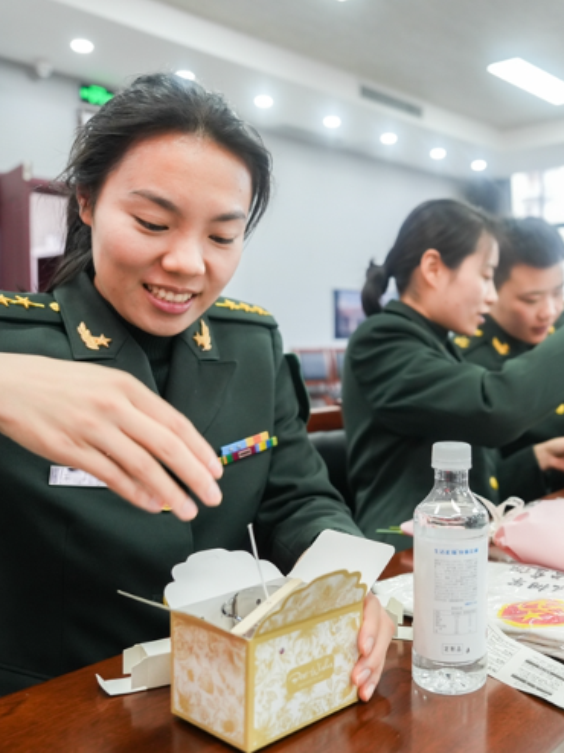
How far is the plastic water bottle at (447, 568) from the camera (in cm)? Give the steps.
Opposite edges: (450, 441), (450, 694)
Physical span ≈ 21.6 cm
Apparent span = 694 − 441 = 253 px
Focal length ≈ 730 px
Depth = focal length × physical span / apparent span = 730 × 21.6 / 253 = 62.3 cm
